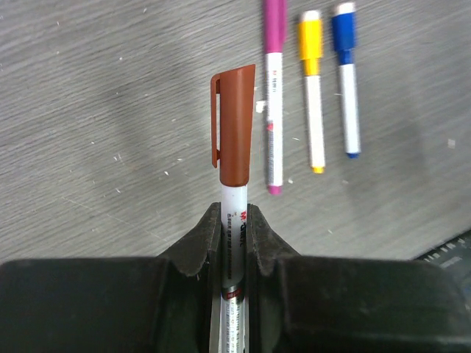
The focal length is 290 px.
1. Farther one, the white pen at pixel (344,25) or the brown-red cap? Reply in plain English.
Between the white pen at pixel (344,25) and the brown-red cap, the object deeper in the scene is the white pen.
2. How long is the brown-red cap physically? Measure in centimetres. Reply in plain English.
End to end, the brown-red cap spans about 3.9 centimeters.
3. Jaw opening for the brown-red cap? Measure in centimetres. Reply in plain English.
The brown-red cap is roughly 1.3 centimeters across.
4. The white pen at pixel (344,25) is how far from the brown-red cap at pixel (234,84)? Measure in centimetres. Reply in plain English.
Taking depth into account, the brown-red cap at pixel (234,84) and the white pen at pixel (344,25) are 15.1 centimeters apart.
